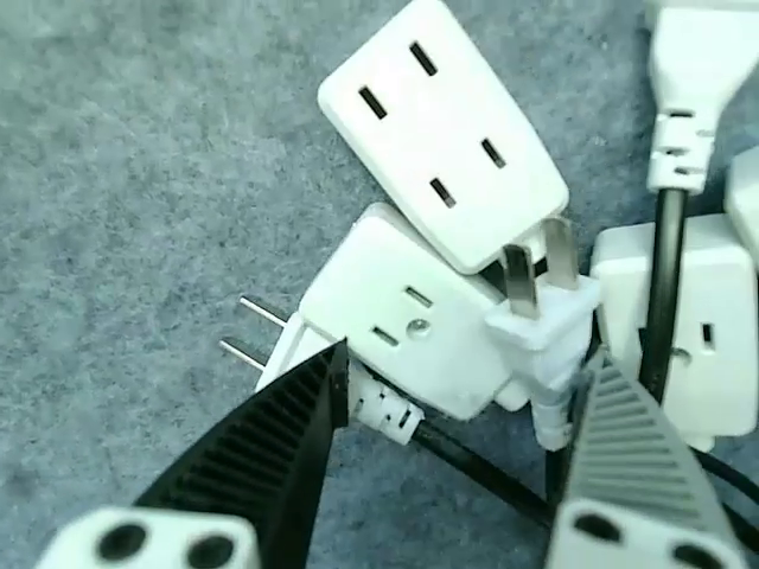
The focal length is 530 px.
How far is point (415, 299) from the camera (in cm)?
11.7
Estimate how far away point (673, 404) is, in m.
0.118
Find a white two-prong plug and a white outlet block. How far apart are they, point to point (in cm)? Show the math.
White two-prong plug: at (541, 326), depth ≈ 10.4 cm
White outlet block: at (418, 103), depth ≈ 10.5 cm
Offset in the image plane ≈ 5.0 cm
Depth offset = 10.5 - 10.4 = 0.1 cm
Total distance = √(offset in the image plane² + depth offset²) = √(5.0² + 0.1²) = 5.0 cm
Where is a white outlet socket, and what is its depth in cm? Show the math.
Pixel: (409, 314)
Edge pixels: (333, 253), (524, 393)
Span in pixels = √((524 - 333)² + (393 - 253)²) = 237 px
True span ≈ 5.4 cm
Depth = focal length · true span / span in pixels = 530 · 5.4 / 237 = 12.1 cm
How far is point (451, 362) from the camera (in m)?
0.123
